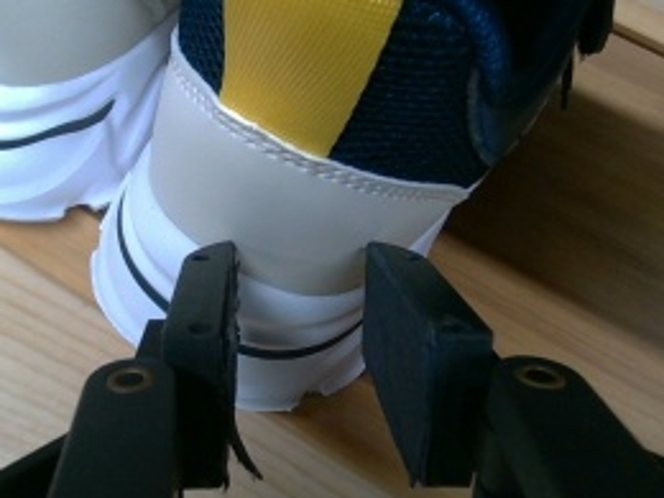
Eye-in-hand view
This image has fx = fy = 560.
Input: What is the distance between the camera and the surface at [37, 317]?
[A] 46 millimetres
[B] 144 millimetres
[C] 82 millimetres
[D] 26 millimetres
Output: B
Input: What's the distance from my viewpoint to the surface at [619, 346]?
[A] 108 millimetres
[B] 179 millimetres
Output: B
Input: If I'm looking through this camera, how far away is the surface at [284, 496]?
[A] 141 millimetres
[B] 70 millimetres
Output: A
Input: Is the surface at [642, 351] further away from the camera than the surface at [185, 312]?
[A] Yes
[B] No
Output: A
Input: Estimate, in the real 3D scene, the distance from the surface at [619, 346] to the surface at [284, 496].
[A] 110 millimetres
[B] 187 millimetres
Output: A
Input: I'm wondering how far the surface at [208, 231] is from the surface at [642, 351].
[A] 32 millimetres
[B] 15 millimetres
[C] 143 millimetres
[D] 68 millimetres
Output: C
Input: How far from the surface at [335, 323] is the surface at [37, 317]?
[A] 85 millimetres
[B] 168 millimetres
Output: A
